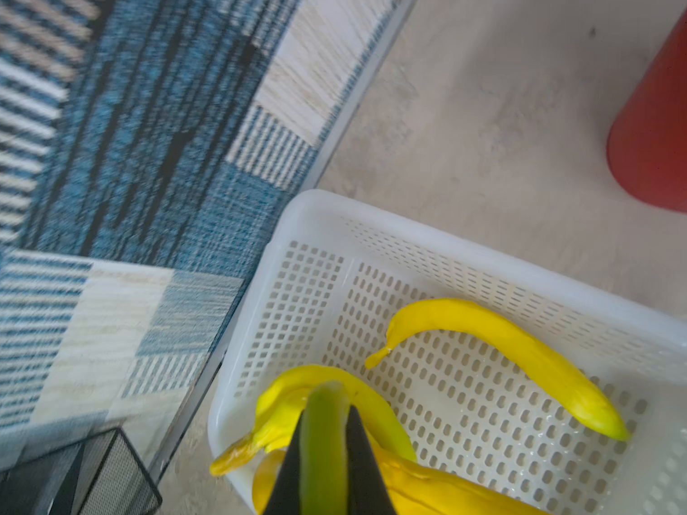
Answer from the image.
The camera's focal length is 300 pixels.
Q1. For this image, determine the depth of pixel (383, 104).
A) 37 cm
B) 73 cm
A1. A

Q2. Under 40 cm from the camera, the loose banana @ (510, 350)?
A) Yes
B) No
A2. A

Q3. Pixel (580, 93) — depth?
A) 27 cm
B) 9 cm
C) 48 cm
D) 16 cm
A3. A

Q4. Depth reading at pixel (449, 503)?
A) 19 cm
B) 38 cm
A4. A

